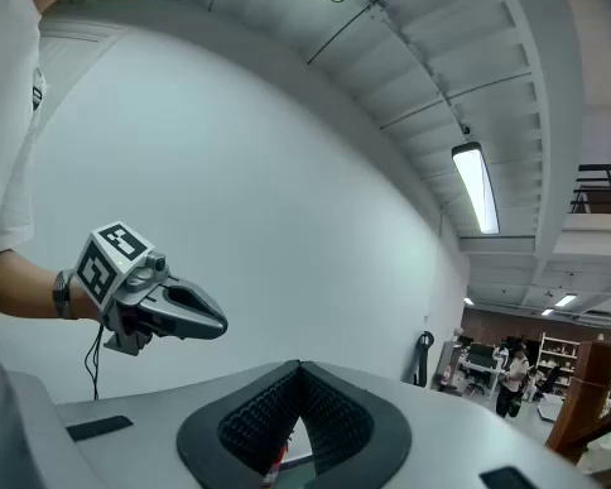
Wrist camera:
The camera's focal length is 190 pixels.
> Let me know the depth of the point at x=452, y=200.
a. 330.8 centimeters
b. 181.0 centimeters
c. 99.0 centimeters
b. 181.0 centimeters
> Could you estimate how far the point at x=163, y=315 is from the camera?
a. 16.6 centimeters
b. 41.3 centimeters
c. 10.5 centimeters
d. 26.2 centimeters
a. 16.6 centimeters
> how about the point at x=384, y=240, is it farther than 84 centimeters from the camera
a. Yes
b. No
a. Yes
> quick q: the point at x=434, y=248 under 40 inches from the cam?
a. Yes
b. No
b. No
